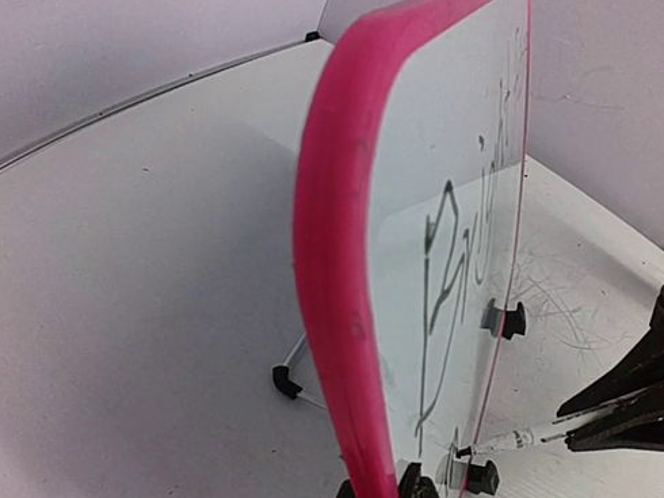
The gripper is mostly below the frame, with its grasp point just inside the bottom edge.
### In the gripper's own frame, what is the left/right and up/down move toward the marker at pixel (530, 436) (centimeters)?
6.3 right / 6.9 down

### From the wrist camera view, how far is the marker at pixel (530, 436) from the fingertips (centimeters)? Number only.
12.1

